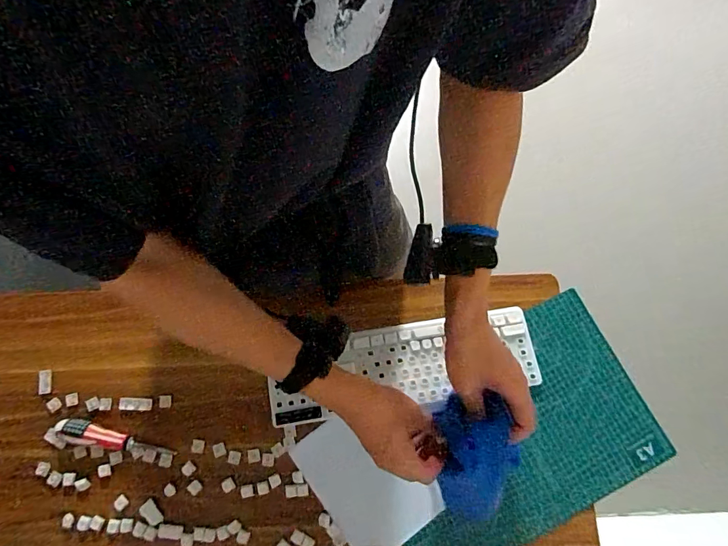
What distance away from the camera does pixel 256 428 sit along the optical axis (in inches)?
25.74

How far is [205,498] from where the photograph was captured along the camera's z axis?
63.1 centimetres

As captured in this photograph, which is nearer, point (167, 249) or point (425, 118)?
point (167, 249)

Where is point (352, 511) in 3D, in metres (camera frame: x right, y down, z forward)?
(-0.018, 0.367, 0.640)

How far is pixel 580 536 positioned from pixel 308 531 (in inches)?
16.13

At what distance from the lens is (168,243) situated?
36.4 centimetres

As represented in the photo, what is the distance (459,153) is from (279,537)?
599mm

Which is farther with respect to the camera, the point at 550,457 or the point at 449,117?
the point at 550,457

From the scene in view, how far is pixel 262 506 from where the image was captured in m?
0.631

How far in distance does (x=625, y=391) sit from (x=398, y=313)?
0.381 m

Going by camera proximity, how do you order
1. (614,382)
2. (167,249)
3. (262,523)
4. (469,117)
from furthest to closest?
(614,382) → (262,523) → (469,117) → (167,249)

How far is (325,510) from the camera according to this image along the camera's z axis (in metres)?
0.635

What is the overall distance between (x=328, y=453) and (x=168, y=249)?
1.478 feet

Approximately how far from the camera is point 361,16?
0.238 meters

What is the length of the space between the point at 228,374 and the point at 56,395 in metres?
0.284

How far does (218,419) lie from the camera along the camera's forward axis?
0.660 metres

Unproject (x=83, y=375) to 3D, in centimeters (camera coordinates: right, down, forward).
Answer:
(-46.7, 17.0, 67.8)

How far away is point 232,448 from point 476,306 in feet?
1.488

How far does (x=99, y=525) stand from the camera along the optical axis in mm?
625

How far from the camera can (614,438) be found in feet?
2.222

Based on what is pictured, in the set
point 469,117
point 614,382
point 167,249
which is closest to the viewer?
point 167,249

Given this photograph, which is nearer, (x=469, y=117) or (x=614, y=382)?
(x=469, y=117)

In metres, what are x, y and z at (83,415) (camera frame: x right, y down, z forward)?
(-0.444, 0.226, 0.641)
